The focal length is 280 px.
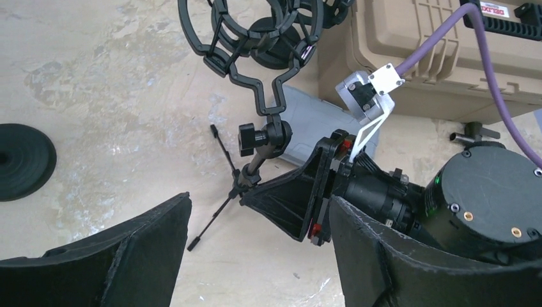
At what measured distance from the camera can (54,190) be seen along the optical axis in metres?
0.388

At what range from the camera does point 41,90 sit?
41.7cm

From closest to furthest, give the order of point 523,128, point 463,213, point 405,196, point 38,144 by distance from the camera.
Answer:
point 463,213, point 405,196, point 38,144, point 523,128

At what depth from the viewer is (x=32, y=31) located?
436 mm

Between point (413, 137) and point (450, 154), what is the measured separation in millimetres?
92

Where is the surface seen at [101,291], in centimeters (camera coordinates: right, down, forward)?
(-4.5, 3.5, 7.0)

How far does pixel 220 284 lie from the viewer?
40.8 cm

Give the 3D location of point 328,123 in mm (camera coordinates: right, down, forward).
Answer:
(90, -54, 463)

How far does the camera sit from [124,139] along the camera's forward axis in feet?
1.401

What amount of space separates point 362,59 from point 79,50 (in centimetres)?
44.6

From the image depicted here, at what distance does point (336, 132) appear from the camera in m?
0.266

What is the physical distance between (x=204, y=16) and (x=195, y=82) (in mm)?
140

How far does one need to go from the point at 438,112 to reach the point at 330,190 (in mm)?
422

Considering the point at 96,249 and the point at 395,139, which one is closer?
the point at 96,249

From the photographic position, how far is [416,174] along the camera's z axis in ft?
1.763

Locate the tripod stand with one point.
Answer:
[255,160]

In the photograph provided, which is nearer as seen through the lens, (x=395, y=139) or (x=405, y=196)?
(x=405, y=196)

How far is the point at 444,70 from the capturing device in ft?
1.175
